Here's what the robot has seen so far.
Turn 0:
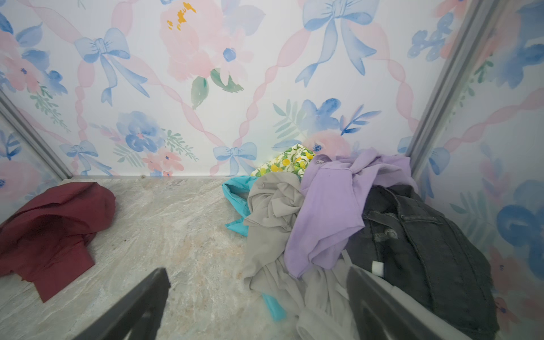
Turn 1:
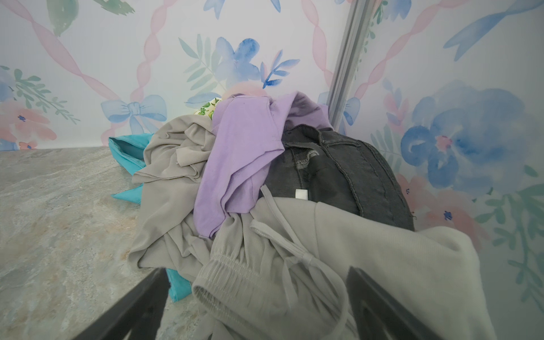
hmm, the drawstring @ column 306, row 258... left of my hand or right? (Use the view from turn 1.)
Right.

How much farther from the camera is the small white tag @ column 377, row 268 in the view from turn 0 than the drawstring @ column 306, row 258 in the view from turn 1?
123mm.

